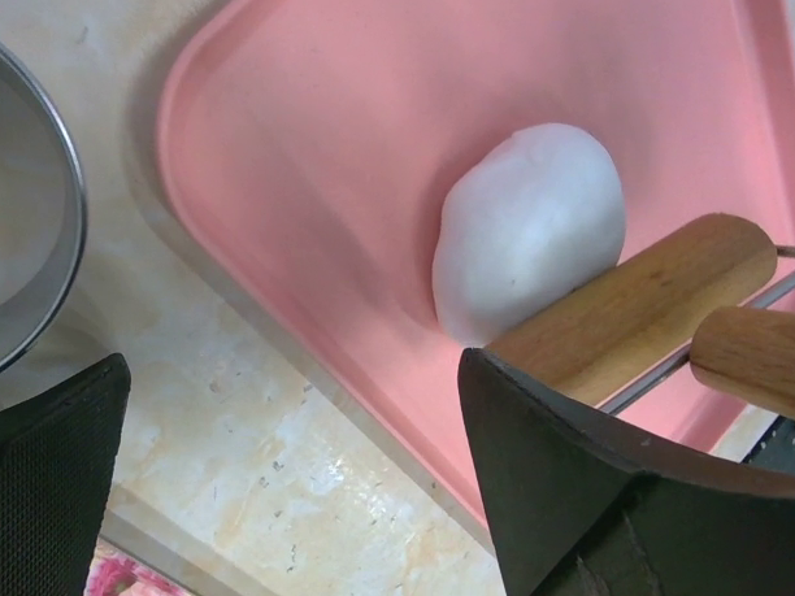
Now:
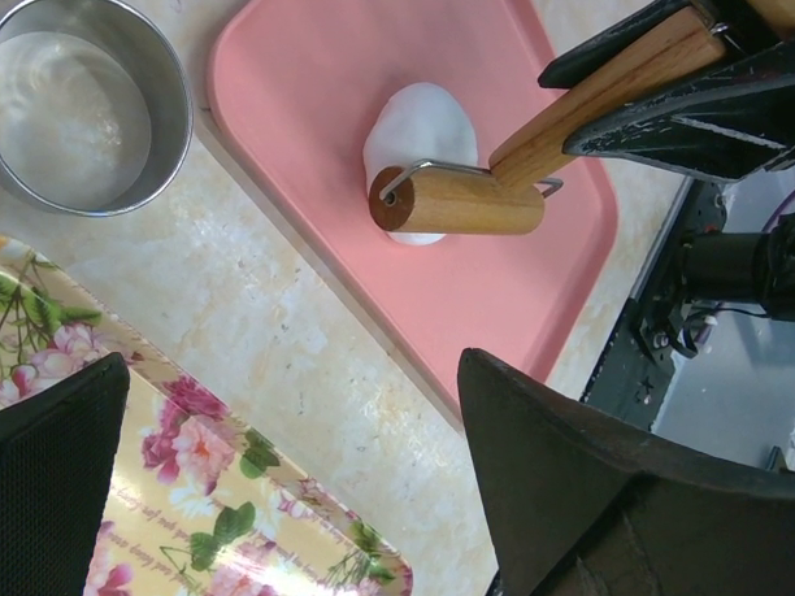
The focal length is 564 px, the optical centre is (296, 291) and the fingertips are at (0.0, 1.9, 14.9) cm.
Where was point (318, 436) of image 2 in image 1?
[314, 594]
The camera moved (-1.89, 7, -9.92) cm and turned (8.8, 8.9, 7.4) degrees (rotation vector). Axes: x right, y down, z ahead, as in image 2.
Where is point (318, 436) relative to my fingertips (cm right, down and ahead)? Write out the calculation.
In image 1: (314, 594)
Lens distortion: small
Corrected for the turn = (314, 594) rotated by (-8.8, -8.9, -7.4) degrees = (273, 718)
Shift in y = 718 - 436 = 282 px
Pixels from centre = 718 - 291 = 427 px
Depth = (focal length * move down - pixels from centre * move ahead) / shift = (564 * 7 - 427 * (-9.92)) / 282 = (3948 - (-4235.84)) / 282 = 8183.84 / 282 = 29.0 cm
Right of the camera = (x - centre x) * depth / focal length = (318 - 296) * 29.0 / 564 = 1.1 cm
Down from the camera = (y - centre y) * depth / focal length = (436 - 291) * 29.0 / 564 = 7.5 cm
Offset = (right, down, depth) - fingertips = (1.1, 7.5, 29.0) - (0.0, 1.9, 14.9) = (1.1, 5.6, 14.1) cm
Would closing now pinch that exact spot? no
